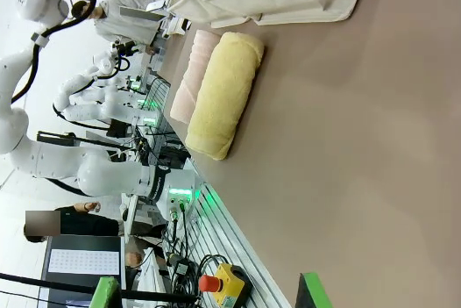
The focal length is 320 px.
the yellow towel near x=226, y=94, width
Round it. 8 centimetres
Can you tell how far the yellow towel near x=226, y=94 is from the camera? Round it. 49 centimetres
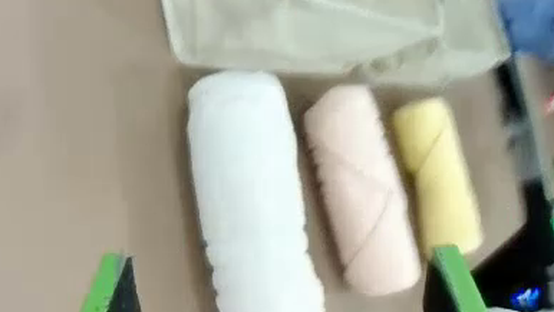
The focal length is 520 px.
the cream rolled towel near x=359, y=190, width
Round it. 8 centimetres
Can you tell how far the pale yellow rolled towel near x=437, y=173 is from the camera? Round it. 64 centimetres
